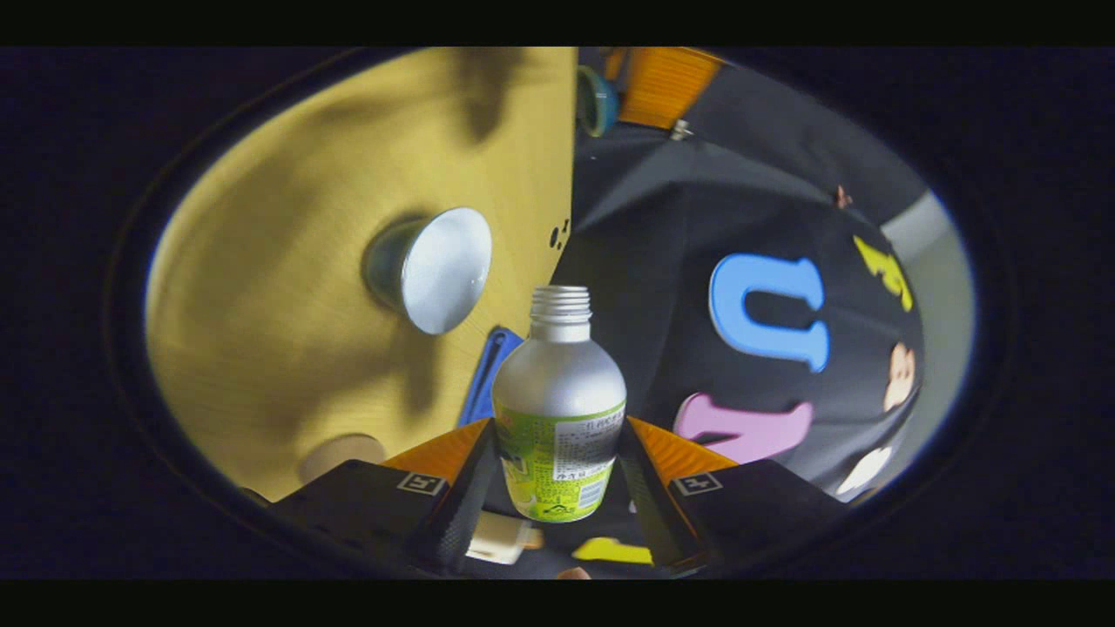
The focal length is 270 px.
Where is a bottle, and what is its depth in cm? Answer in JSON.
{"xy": [559, 388], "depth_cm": 10.5}
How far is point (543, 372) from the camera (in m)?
0.11
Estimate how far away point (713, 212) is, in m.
0.50
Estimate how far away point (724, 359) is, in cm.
42.9
